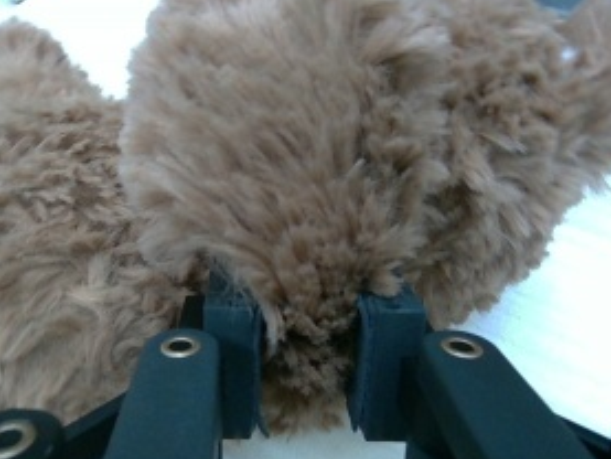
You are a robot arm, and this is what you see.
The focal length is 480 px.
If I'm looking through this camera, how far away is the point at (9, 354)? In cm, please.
9.5 cm

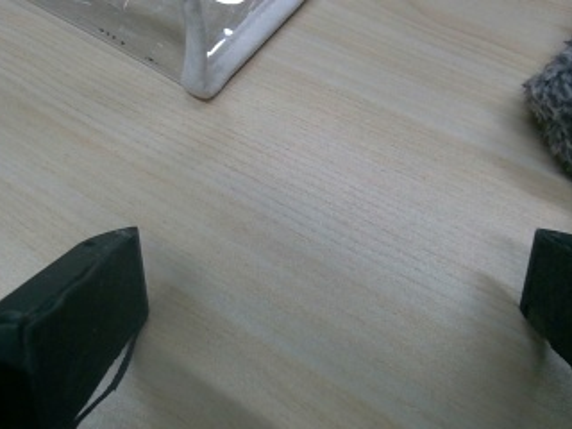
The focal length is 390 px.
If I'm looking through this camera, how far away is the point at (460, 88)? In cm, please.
12.8 cm

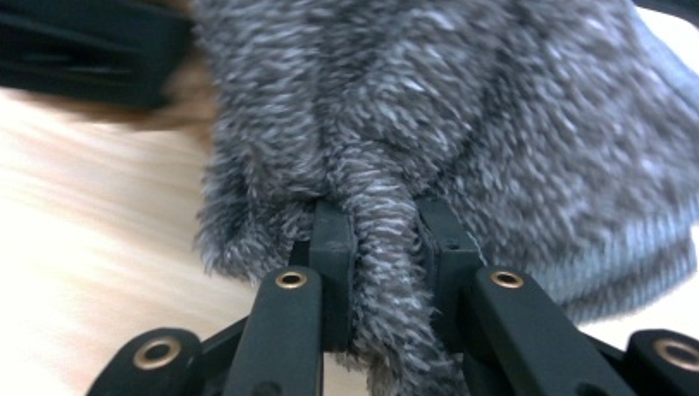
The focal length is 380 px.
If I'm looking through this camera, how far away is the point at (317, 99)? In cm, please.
8.3 cm

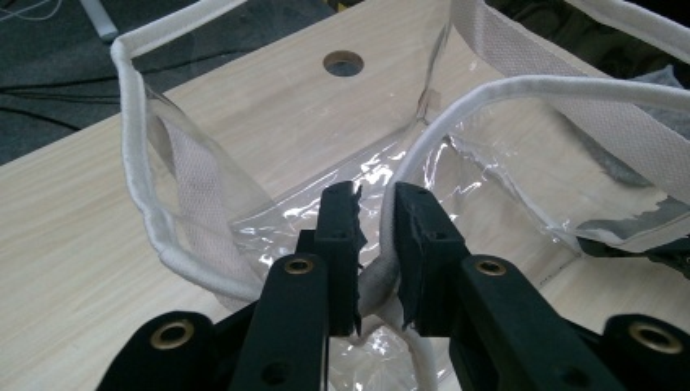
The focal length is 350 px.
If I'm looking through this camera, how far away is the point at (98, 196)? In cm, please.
31.9 cm

